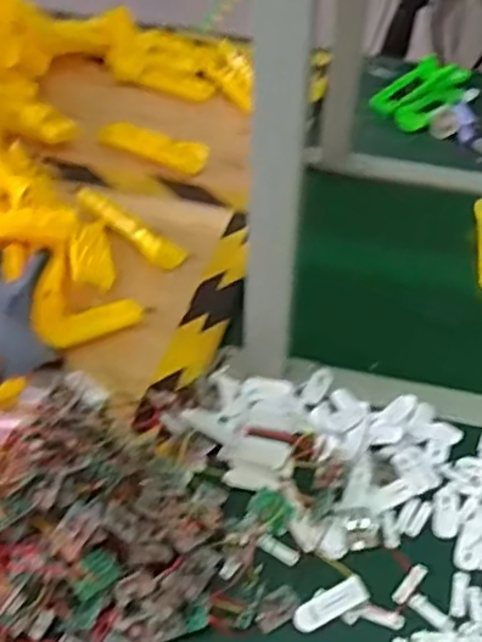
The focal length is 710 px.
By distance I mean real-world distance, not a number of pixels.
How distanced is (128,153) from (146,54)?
0.23m

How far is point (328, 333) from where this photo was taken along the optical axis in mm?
1228

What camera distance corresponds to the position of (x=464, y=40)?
135.0 centimetres

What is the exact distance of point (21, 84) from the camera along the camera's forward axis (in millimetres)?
1058

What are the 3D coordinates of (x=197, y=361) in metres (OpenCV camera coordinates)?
(-0.043, 0.042, 0.731)

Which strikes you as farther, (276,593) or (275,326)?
(275,326)

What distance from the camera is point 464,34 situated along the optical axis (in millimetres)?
1343

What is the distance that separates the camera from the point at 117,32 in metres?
1.15

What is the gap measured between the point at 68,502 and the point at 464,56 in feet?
3.88

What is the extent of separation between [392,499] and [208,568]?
17.2 centimetres

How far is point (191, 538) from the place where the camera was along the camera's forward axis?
0.55m

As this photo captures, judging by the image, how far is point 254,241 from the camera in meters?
0.60

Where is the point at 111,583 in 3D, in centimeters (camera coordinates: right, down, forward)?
(-9.6, 19.5, 52.9)

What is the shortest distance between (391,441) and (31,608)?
0.34 meters

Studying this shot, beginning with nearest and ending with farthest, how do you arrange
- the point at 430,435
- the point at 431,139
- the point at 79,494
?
the point at 79,494 < the point at 430,435 < the point at 431,139

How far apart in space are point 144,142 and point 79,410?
51.8cm

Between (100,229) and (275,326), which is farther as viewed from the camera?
(100,229)

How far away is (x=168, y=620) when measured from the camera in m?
0.52

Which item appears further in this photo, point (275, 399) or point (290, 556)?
point (275, 399)

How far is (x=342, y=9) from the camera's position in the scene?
888mm

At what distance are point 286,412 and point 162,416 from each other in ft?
0.39

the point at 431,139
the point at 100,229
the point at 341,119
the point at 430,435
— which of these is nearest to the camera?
the point at 430,435

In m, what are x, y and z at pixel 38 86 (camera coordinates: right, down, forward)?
(-0.292, -0.338, 1.083)
